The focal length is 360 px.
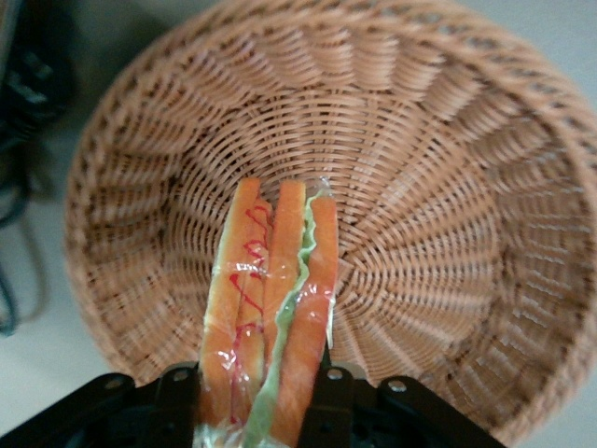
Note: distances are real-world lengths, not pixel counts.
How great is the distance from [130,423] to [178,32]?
0.150 meters

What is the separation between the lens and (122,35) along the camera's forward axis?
209 mm

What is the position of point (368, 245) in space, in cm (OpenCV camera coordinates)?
(4.3, 1.0, 22.7)

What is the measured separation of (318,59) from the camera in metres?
0.173

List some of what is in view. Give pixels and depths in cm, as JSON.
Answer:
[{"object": "basket", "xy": [439, 233], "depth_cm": 21.7}, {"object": "sandwich", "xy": [270, 308], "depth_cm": 13.1}]

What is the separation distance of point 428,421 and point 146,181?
0.613ft

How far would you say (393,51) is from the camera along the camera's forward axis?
16.0cm

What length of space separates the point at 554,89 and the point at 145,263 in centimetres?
23.5

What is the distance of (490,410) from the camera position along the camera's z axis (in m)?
0.217

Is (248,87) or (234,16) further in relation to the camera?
(248,87)

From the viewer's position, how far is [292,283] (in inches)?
5.38

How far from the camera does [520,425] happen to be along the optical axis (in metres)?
0.207

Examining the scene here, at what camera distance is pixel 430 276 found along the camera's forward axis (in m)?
0.229

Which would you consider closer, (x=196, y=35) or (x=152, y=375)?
(x=196, y=35)

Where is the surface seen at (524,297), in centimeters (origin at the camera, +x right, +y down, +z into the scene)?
(13.1, 4.0, 21.1)

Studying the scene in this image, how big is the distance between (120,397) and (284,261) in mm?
69

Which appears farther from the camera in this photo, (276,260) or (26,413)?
(26,413)

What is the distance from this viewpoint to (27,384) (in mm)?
315
